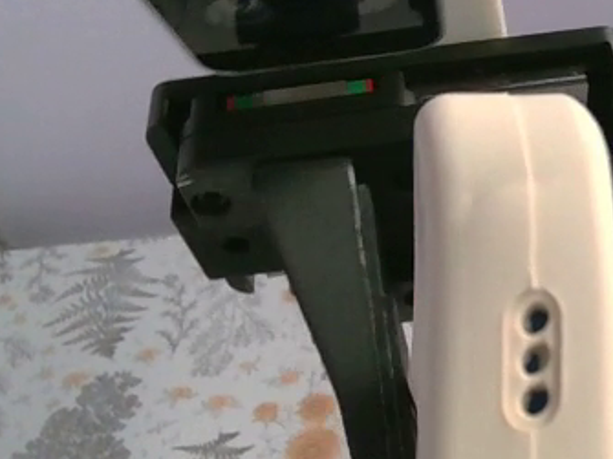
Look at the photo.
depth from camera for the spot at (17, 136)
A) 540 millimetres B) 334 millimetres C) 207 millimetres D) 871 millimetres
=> D
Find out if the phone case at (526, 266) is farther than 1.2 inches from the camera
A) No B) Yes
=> B
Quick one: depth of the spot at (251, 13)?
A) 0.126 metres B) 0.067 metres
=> A
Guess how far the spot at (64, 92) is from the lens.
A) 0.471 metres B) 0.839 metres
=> B
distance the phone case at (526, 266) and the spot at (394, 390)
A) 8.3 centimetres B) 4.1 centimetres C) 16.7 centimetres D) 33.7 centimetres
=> A
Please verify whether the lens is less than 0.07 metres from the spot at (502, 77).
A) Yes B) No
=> B
